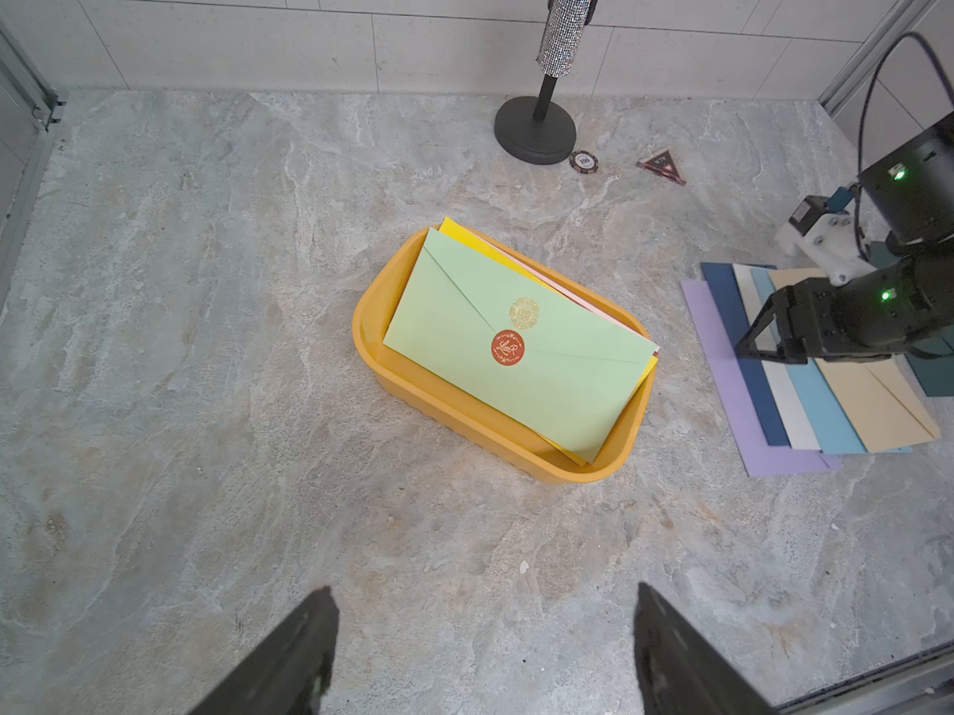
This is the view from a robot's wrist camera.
What is the two-direction offset between the gripper axis and the yellow envelope near (468, 239)?

Left 17 millimeters / up 27 millimeters

Forward distance along the gripper's axis, fingertips to the yellow envelope near (468, 239)?

295 millimeters

Please estimate how far the storage box near (377, 364) lies ahead of the gripper tips along its pointing axis.

214 millimeters

Q: how far are the fingertips from the light green envelope near (519, 352)?

259 millimeters

Let me know the depth of the fanned envelopes near (796, 403).

412 millimeters

What's the lateral misalignment of the storage box near (377, 364) relative to the jaws?

Left 85 millimeters

